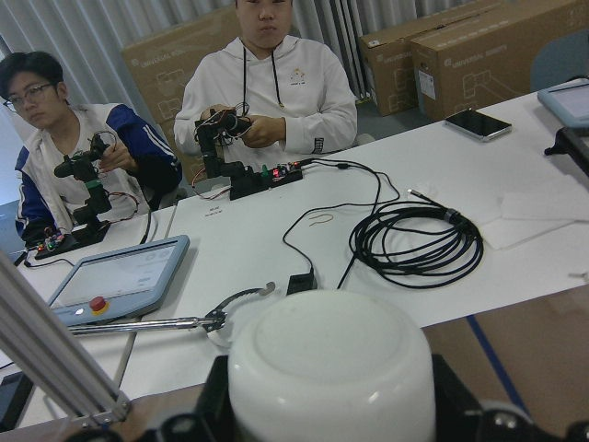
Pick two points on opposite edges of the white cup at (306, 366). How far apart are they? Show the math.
Real size ≈ 5.5 cm
Opposite edges: (229, 366), (431, 366)
Size in the image = 431 − 229 = 202 px
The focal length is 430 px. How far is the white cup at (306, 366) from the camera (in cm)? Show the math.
Distance from the camera = focal length × real size / size in the image = 430 × 5.5 / 202 = 11.7 cm
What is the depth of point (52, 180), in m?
1.477
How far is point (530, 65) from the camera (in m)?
2.462
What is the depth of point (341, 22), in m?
3.002
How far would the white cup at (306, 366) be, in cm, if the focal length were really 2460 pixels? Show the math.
Distance from the camera = focal length × real size / size in the image = 2460 × 5.5 / 202 = 67.0 cm
